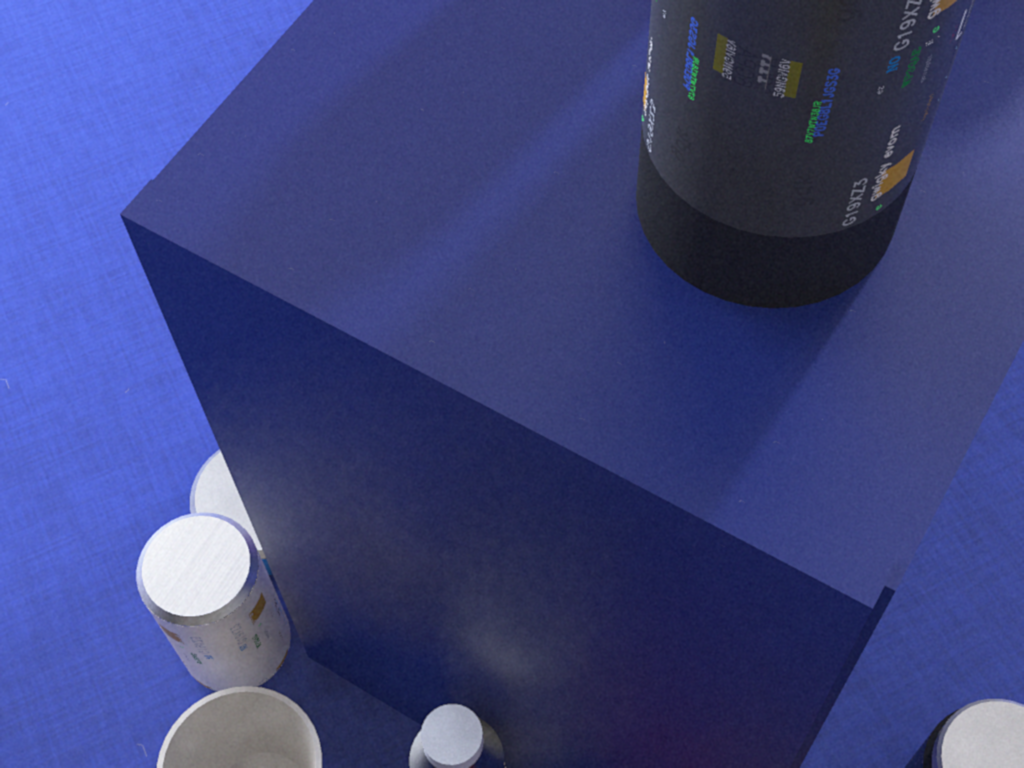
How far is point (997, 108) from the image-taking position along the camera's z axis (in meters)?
0.520

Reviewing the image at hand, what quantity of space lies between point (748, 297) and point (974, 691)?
495mm

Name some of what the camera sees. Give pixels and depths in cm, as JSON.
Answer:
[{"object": "can", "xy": [214, 601], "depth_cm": 78.8}]

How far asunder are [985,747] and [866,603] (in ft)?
1.188

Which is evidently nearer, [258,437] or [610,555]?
[610,555]

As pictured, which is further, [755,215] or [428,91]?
[428,91]

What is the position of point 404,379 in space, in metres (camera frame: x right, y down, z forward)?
(-0.035, -0.001, 0.484)

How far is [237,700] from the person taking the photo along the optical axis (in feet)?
2.682

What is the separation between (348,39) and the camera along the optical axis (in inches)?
21.37

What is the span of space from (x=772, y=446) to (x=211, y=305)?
0.671 feet

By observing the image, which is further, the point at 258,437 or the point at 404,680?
the point at 404,680

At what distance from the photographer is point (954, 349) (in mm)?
472

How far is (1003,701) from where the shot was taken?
2.481ft

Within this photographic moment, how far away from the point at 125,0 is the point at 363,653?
615mm

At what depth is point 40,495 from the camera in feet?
3.140

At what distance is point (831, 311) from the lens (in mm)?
480

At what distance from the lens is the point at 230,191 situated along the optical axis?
1.673 feet

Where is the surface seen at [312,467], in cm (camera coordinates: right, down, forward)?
(-8.2, 3.4, 60.8)
